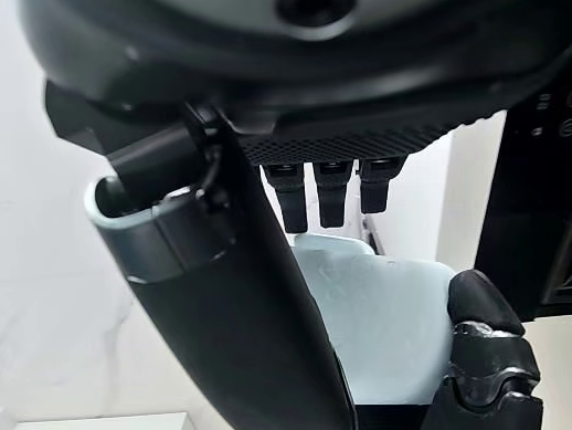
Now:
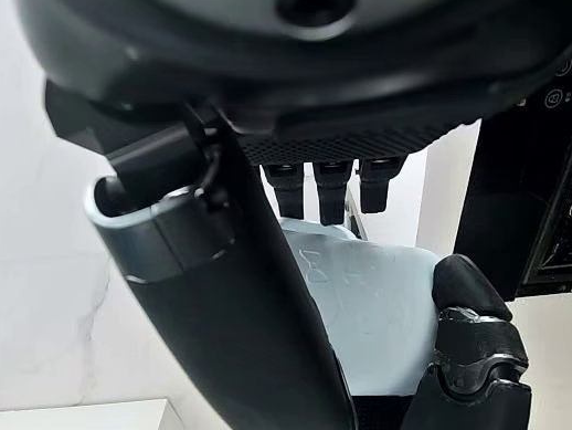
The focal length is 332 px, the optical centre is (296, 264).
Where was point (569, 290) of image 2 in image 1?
out of view
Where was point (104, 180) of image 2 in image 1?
on the gripper
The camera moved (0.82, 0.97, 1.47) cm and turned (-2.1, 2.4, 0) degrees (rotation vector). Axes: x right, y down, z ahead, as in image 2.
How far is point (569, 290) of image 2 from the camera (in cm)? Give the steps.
In image 1: out of view, so can't triangulate
Depth ≈ 43.7 cm
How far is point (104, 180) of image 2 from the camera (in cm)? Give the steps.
In image 1: it moves with the camera, so can't triangulate
Depth ≈ 6.1 cm
